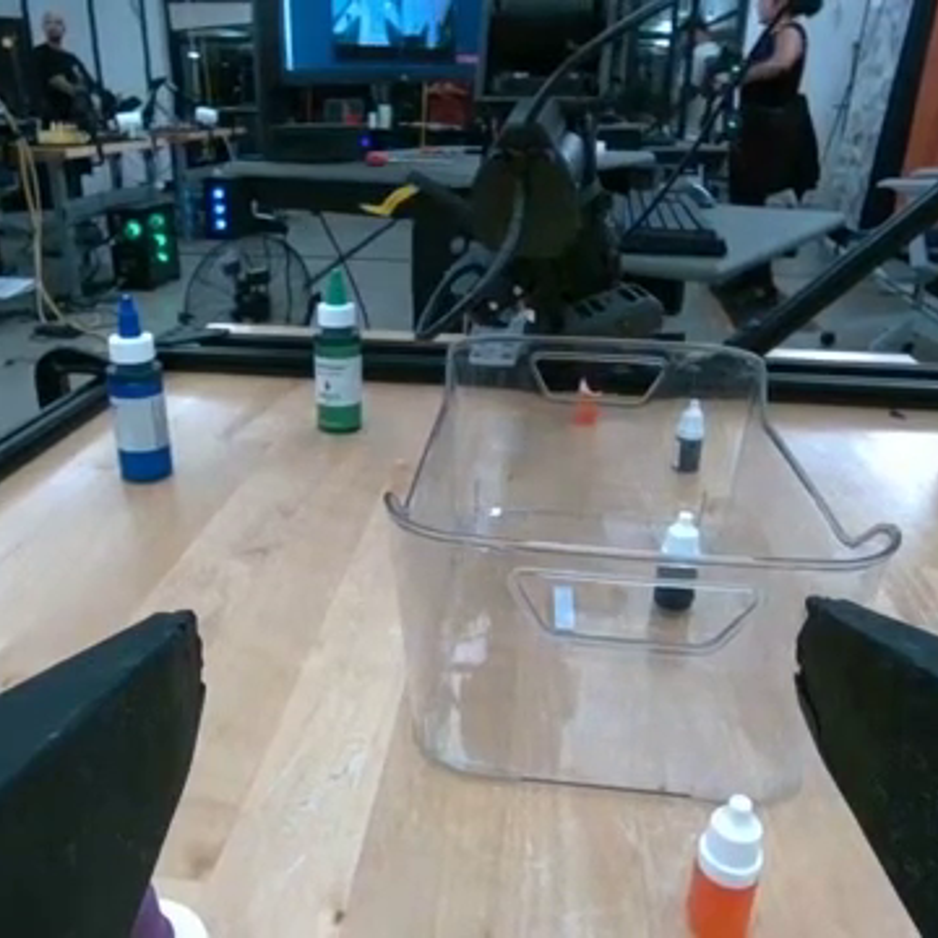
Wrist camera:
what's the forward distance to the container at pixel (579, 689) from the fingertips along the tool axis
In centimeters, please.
14.1 cm.
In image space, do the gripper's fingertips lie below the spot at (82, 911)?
No.
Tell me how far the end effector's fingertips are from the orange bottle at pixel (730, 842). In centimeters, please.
16.8 cm.
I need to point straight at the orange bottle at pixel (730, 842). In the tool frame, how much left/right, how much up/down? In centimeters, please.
7.7 cm to the right; 12.0 cm down.
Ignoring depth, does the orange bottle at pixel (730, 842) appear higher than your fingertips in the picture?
No.
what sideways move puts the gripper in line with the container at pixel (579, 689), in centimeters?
4.3 cm to the right.
